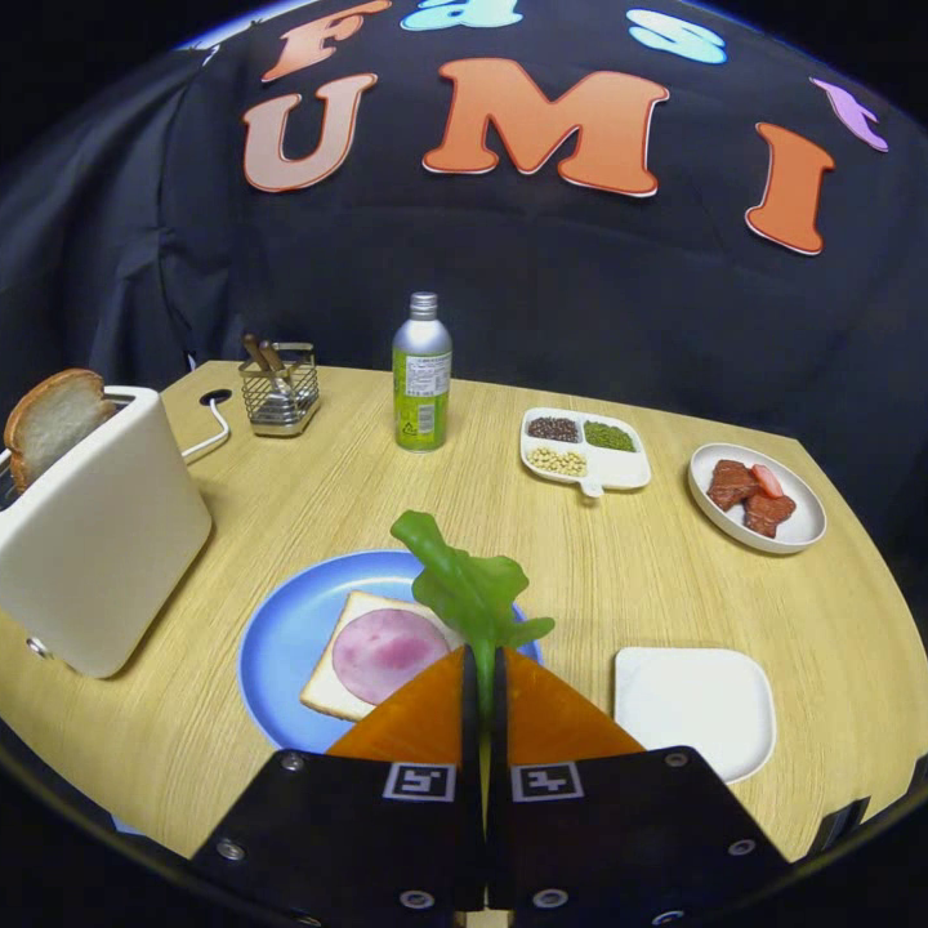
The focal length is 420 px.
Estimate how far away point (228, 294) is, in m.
0.74
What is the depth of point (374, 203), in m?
0.55
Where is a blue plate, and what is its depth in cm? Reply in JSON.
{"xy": [289, 627], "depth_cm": 25.8}
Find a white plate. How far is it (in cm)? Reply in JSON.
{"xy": [615, 468], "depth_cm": 47.9}
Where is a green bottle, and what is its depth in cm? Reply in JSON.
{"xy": [420, 337], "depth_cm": 40.6}
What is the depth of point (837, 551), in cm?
40.1
